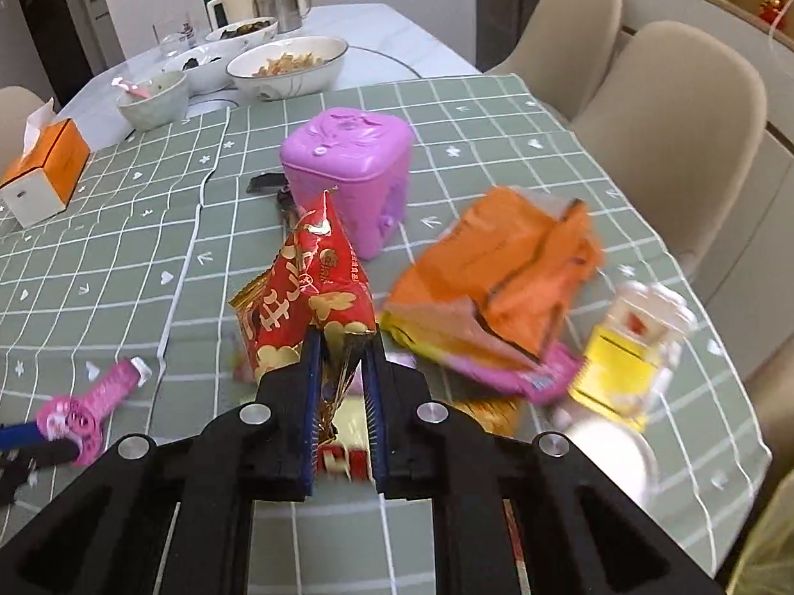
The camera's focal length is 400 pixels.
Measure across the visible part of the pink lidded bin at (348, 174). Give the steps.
Actual size: about 10.0 cm
Edges: (302, 124), (405, 207)
Size in the image = sqrt((405 - 302)^2 + (207 - 124)^2) = 132 px
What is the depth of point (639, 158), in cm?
66.3
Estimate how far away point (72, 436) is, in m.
0.192
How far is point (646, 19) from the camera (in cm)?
69.6
